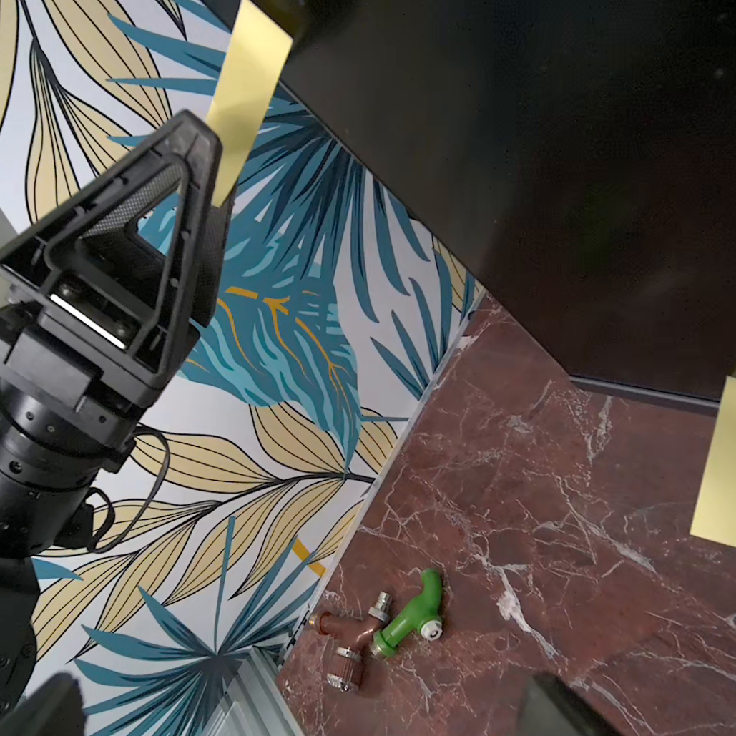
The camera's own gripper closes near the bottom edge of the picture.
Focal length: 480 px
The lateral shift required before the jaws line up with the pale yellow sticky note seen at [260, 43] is 14 mm left.
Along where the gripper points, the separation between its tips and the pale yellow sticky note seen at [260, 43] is 134 mm.
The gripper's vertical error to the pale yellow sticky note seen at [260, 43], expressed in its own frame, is 122 mm up.
